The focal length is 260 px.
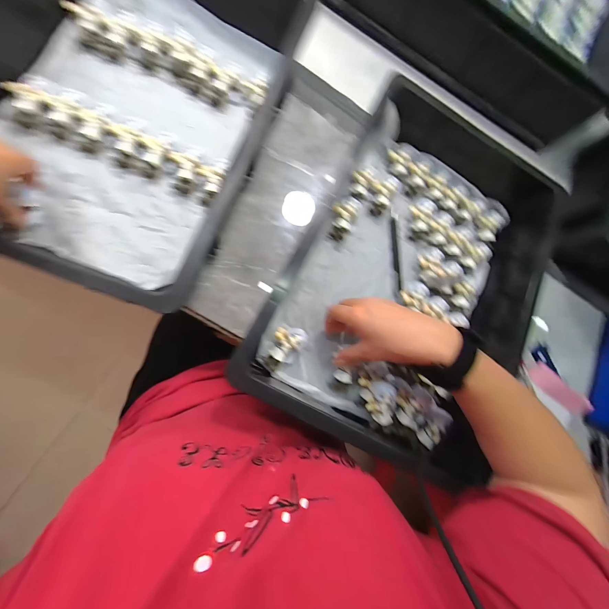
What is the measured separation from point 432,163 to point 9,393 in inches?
43.79

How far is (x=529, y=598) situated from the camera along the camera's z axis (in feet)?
0.57

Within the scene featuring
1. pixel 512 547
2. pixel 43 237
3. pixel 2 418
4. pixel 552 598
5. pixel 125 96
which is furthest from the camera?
pixel 2 418

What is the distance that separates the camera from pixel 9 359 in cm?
67.4

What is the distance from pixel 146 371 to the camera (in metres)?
0.47

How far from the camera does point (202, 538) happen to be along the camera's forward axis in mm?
176

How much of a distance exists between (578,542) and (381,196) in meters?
0.40

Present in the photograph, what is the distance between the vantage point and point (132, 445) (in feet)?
0.82

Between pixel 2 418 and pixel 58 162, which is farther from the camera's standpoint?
pixel 2 418

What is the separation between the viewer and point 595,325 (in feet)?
1.28

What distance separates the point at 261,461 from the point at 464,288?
35.1cm

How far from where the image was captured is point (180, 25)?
36.9 cm

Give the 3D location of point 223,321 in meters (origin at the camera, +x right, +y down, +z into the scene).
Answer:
(-0.104, 0.022, 0.335)

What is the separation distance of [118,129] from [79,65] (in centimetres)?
11.5

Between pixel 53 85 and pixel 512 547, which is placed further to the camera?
pixel 53 85

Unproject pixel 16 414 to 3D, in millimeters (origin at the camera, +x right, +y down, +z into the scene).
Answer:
(-771, 294, 699)

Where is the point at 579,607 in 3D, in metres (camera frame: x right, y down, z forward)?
(0.180, 0.197, 0.170)

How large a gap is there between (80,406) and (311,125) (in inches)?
39.74

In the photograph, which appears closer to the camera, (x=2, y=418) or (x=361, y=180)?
(x=361, y=180)

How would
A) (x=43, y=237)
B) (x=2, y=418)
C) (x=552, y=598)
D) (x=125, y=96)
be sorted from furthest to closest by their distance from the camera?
(x=2, y=418), (x=125, y=96), (x=43, y=237), (x=552, y=598)

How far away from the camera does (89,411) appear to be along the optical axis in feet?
2.71

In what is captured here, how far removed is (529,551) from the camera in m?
0.19

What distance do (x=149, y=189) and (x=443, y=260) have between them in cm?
41.3
